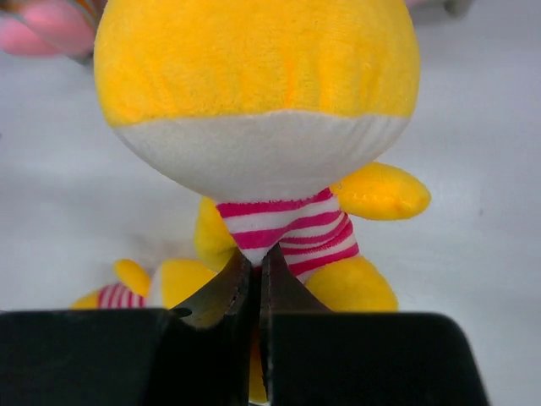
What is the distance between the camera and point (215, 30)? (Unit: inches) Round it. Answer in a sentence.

The camera sees point (215, 30) at a depth of 3 in.

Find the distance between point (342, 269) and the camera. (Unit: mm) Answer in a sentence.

The estimated depth of point (342, 269) from the camera is 146 mm.

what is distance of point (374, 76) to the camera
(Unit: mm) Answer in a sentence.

Looking through the camera, point (374, 76) is about 96 mm away.

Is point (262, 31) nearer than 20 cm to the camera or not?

yes

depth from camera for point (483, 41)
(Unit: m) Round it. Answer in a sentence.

Point (483, 41) appears at a camera distance of 0.35 m.

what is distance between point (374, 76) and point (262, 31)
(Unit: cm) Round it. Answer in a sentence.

The 3D distance between point (374, 76) and point (262, 31) comes to 3 cm.

